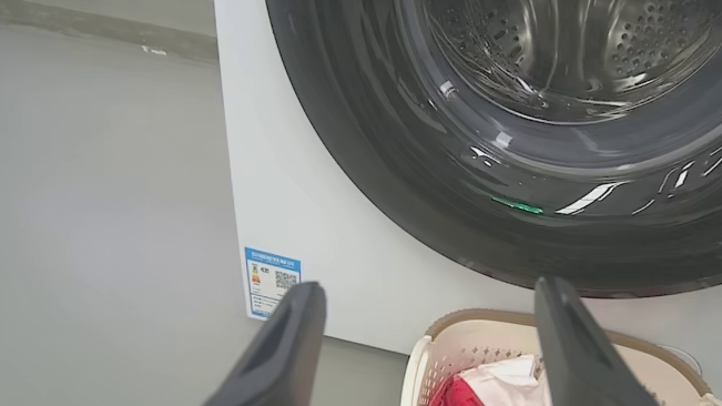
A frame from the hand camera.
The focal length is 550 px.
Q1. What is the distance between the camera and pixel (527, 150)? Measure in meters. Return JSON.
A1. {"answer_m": 0.471}

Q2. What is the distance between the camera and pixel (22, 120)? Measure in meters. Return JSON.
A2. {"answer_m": 1.156}

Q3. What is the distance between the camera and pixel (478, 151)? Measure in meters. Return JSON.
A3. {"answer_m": 0.455}

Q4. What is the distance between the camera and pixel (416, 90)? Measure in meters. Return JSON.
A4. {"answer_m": 0.449}

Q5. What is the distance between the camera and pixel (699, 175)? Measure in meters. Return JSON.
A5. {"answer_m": 0.390}

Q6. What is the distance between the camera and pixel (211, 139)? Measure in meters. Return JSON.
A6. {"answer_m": 1.116}

